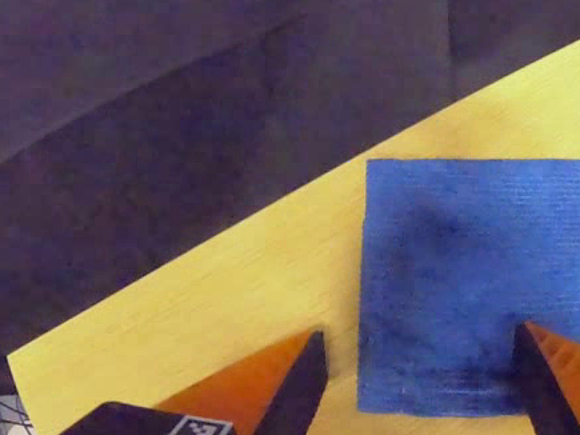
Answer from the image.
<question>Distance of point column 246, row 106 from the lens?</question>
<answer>About 586 millimetres from the camera.</answer>
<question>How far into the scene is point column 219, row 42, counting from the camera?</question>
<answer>501 millimetres.</answer>
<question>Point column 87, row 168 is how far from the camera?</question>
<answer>Roughly 569 millimetres from the viewpoint.</answer>
